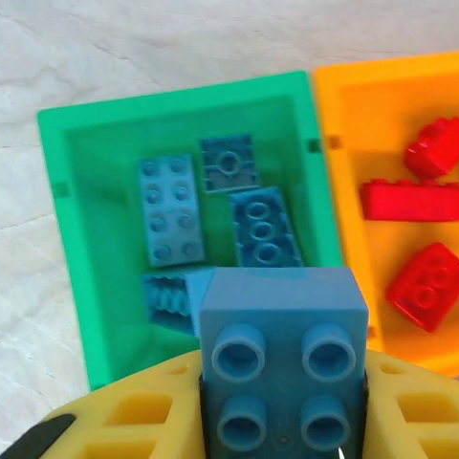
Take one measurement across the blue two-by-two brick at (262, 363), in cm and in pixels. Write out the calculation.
True span ≈ 3.0 cm
Edge pixels: (203, 363), (364, 363)
Span in pixels = 364 - 203 = 161 px
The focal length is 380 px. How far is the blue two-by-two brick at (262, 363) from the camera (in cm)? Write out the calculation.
Depth = focal length * true span / span in pixels = 380 * 3.0 / 161 = 7.1 cm
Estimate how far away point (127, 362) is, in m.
0.188
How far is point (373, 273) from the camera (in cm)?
24.9
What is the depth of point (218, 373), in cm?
6.7
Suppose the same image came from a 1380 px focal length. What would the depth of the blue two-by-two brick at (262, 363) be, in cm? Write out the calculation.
Depth = focal length * true span / span in pixels = 1380 * 3.0 / 161 = 25.7 cm
